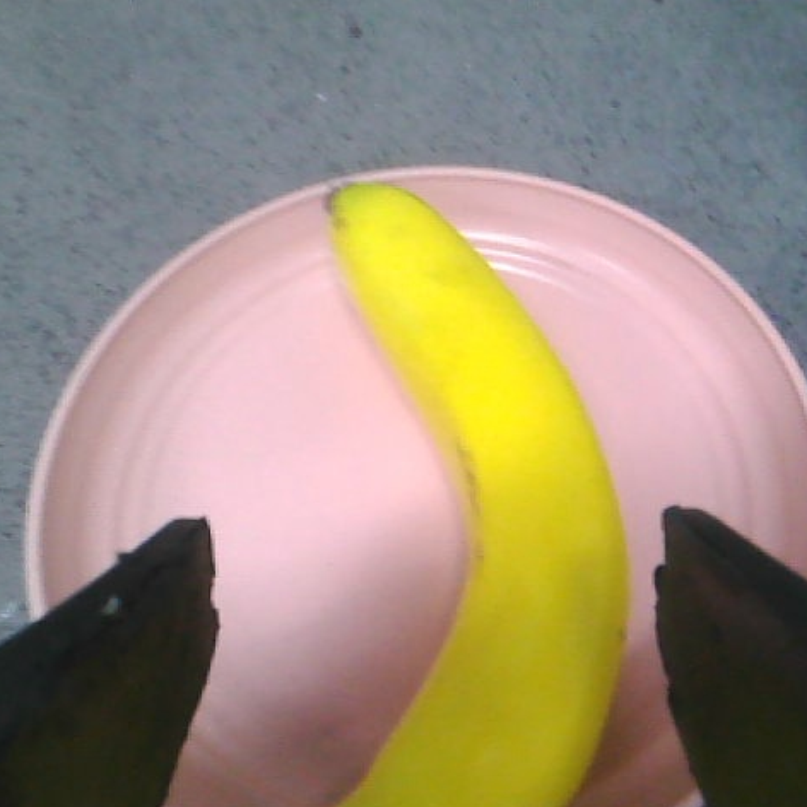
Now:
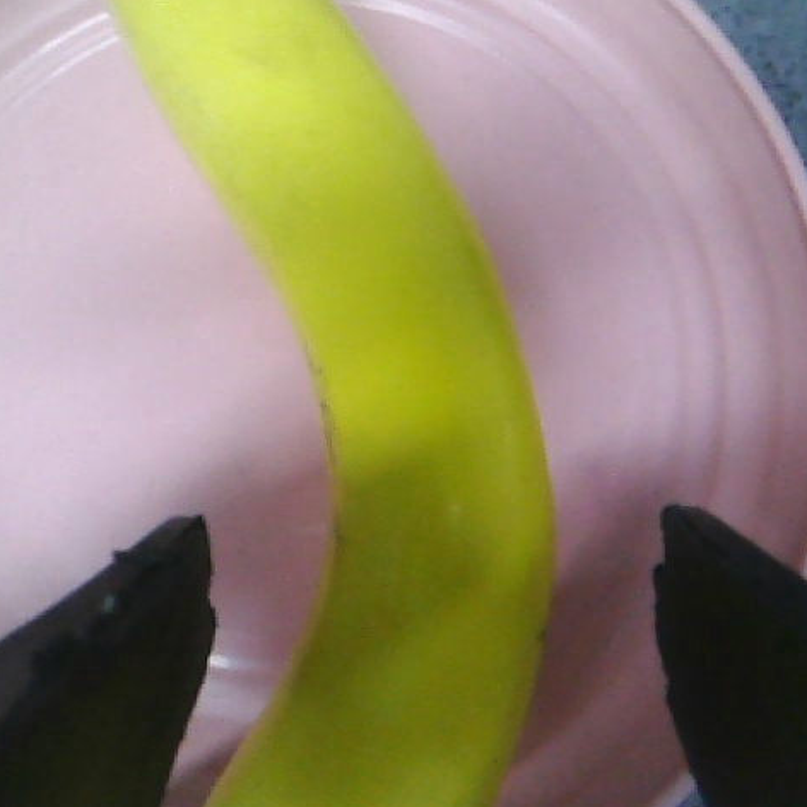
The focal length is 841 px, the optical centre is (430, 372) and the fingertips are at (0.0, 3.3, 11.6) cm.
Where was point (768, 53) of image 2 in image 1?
[765, 297]
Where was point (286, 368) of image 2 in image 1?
[429, 484]
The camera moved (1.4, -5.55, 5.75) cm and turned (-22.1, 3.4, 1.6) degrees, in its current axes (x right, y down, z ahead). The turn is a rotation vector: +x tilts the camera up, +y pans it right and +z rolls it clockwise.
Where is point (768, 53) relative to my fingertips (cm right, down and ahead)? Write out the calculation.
Same point in image 1: (765, 297)
Lens distortion: small
With the camera's turn undone = (765, 297) rotated by (22.1, -3.4, -1.6) degrees = (737, -64)
Parallax in y = -64 − 53 = -117 px
Pixels from centre = -64 − 372 = -436 px
Depth = (focal length × move down − pixels from centre × move ahead) / parallax = (841 × (-5.55) − (-436) × 5.75) / (-117) = (-4667.55 − (-2507)) / (-117) = -2160.55 / (-117) = 18.5 cm
Right of the camera = (x − centre x) × depth / focal length = (768 − 430) × 18.5 / 841 = 7.4 cm
Down from the camera = (y − centre y) × depth / focal length = (53 − 372) × 18.5 / 841 = -7.0 cm
From the fingertips = (right, down, depth) − fingertips = (7.4, -7.0, 18.5) − (0.0, 3.3, 11.6) = (7.4, -10.3, 6.9) cm
Between the fingers? no
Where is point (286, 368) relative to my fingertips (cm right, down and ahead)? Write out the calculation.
Same point in image 1: (429, 484)
Lens distortion: small
With the camera's turn undone = (429, 484) rotated by (22.1, -3.4, -1.6) degrees = (376, 155)
Parallax in y = 155 − 368 = -213 px
Pixels from centre = 155 − 372 = -217 px
Depth = (focal length × move down − pixels from centre × move ahead) / parallax = (841 × (-5.55) − (-217) × 5.75) / (-213) = (-4667.55 − (-1247.75)) / (-213) = -3419.8 / (-213) = 16.1 cm
Right of the camera = (x − centre x) × depth / focal length = (286 − 430) × 16.1 / 841 = -2.8 cm
Down from the camera = (y − centre y) × depth / focal length = (368 − 372) × 16.1 / 841 = -0.1 cm
From the fingertips = (right, down, depth) − fingertips = (-2.8, -0.1, 16.1) − (0.0, 3.3, 11.6) = (-2.8, -3.4, 4.5) cm
Between the fingers? no
